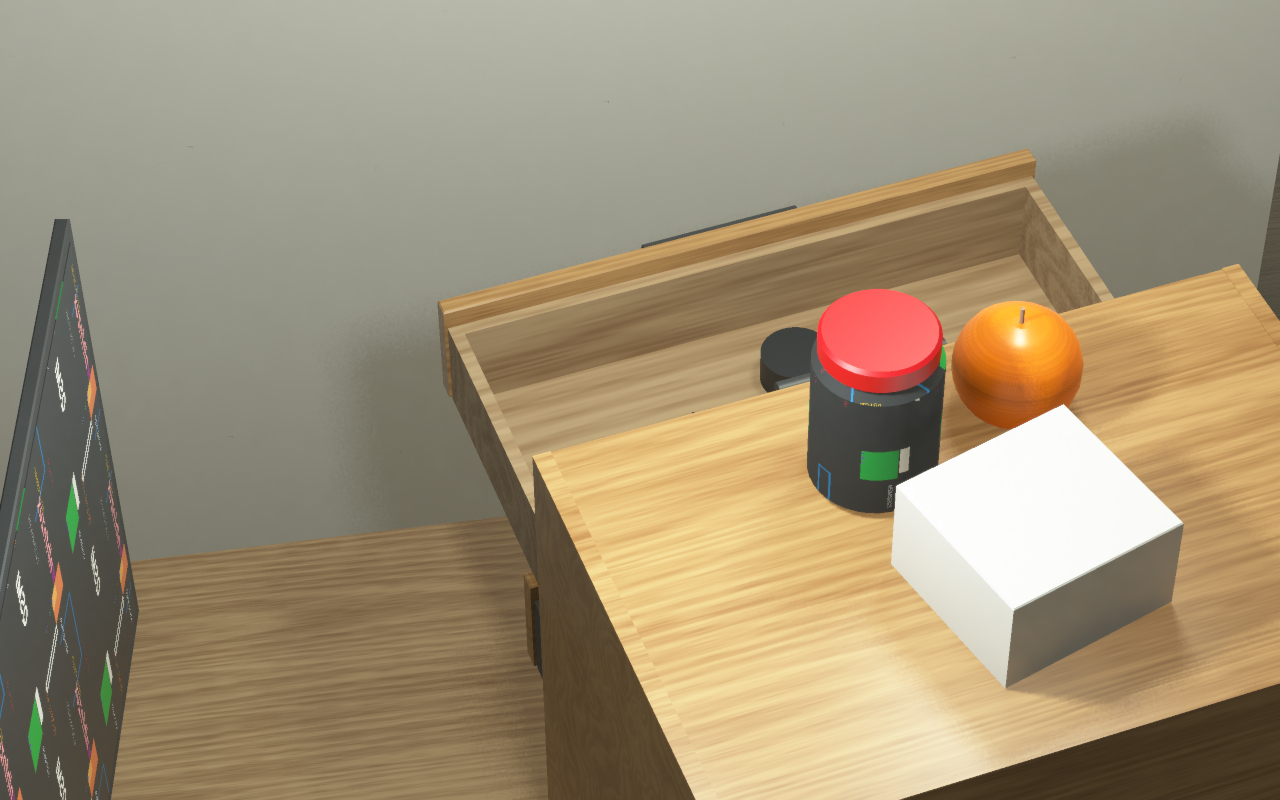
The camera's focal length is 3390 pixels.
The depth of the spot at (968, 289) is two hundred eleven centimetres.
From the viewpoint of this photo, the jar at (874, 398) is one hundred sixty-nine centimetres away.
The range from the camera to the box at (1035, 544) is one hundred sixty-six centimetres.
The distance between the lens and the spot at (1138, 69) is two hundred forty-four centimetres.
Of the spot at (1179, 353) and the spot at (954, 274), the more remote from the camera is the spot at (954, 274).
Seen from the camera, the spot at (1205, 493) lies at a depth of one hundred seventy-six centimetres.
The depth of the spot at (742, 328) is two hundred nine centimetres.
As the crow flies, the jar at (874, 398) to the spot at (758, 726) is seventeen centimetres.
